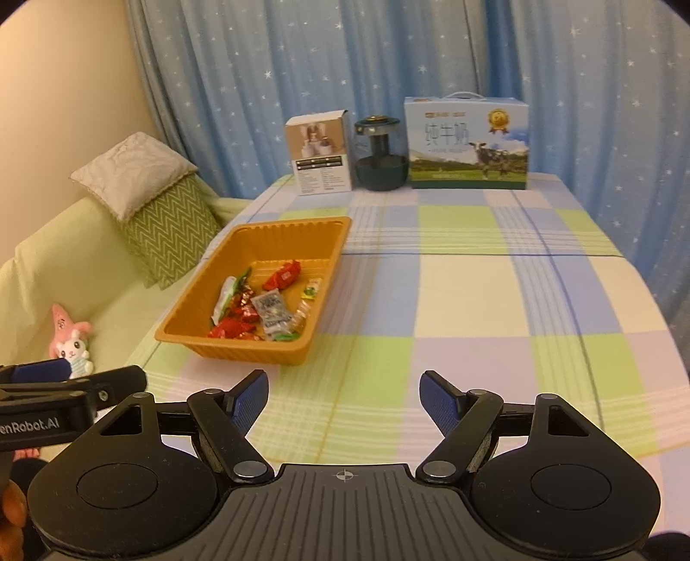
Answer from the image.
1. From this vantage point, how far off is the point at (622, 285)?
Depth: 36.7 centimetres.
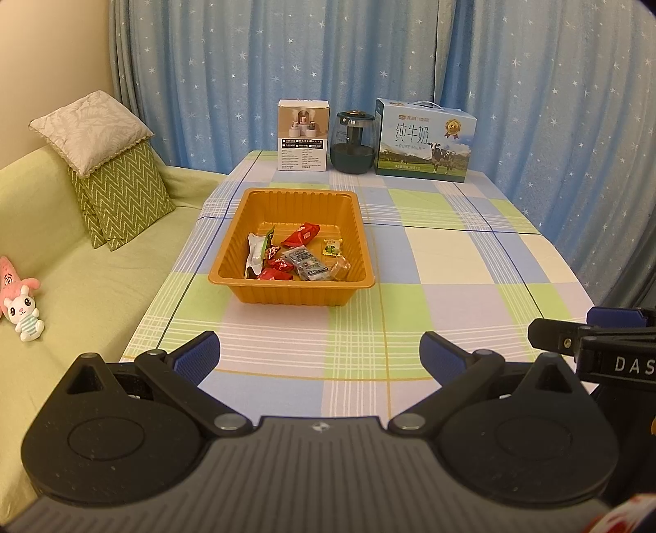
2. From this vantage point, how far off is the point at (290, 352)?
Depth: 37.2 centimetres.
